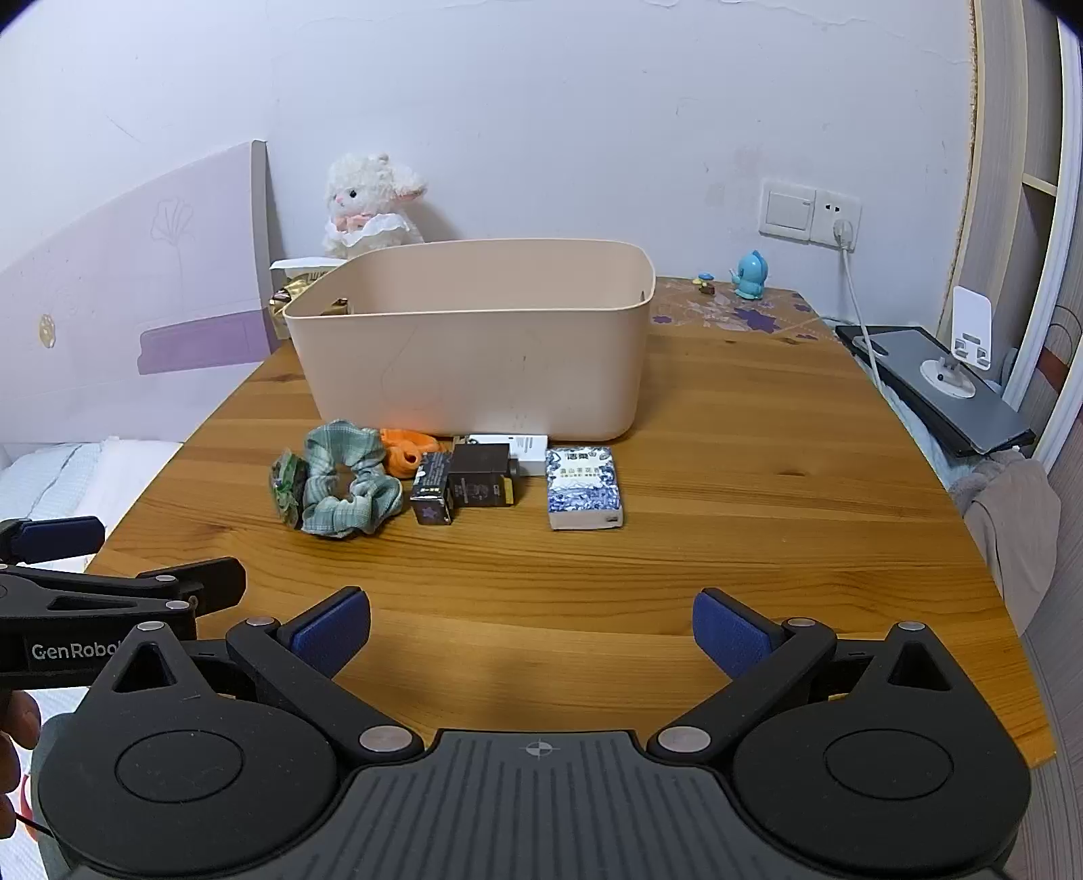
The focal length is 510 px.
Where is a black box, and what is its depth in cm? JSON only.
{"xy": [482, 468], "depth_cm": 33.3}
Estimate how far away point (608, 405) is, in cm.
36.6
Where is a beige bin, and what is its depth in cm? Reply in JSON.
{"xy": [505, 334], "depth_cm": 32.7}
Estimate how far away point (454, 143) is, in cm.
62.4
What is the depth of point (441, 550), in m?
0.321
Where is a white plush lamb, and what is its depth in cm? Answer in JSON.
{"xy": [366, 187], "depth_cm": 58.2}
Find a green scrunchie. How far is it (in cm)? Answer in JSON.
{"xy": [373, 499], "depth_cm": 33.1}
